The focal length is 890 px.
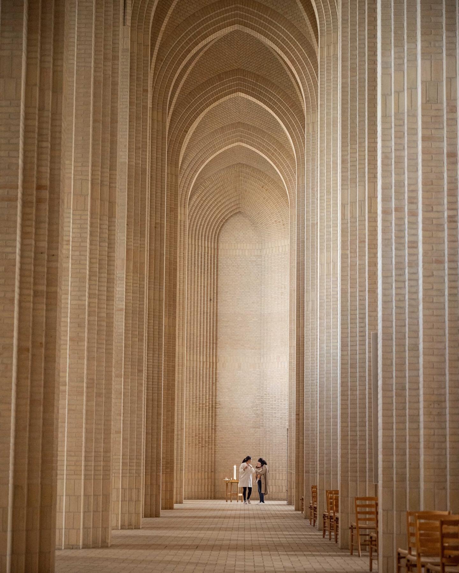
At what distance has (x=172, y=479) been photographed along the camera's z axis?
25.9 metres

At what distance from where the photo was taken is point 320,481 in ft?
61.7

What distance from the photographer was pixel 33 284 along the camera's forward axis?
33.1 feet

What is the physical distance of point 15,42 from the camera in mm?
10273

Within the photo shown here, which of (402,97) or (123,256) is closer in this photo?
(402,97)

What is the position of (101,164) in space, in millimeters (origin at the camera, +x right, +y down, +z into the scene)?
(-2088, -1994, 14508)

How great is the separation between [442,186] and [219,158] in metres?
24.9

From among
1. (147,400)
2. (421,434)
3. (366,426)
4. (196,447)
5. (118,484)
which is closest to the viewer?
(421,434)

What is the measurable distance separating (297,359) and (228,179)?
11.3 meters

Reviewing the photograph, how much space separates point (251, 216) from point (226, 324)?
4689 millimetres

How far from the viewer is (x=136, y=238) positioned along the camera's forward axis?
19.8 m

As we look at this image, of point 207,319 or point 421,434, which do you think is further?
point 207,319

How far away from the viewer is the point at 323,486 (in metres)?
18.6

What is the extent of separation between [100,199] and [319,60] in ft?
27.6

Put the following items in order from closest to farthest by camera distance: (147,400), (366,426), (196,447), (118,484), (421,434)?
(421,434) → (366,426) → (118,484) → (147,400) → (196,447)

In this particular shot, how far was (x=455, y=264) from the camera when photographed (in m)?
9.61

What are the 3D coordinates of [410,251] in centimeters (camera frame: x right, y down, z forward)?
(203, -39, 995)

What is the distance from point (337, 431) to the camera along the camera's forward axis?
53.6ft

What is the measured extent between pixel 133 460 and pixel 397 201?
35.0ft

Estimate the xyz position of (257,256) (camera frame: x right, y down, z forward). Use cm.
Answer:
(119, -128, 3772)

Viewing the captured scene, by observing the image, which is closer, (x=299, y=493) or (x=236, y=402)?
(x=299, y=493)

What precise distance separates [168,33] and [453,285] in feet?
56.2

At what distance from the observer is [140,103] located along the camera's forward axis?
2045 cm
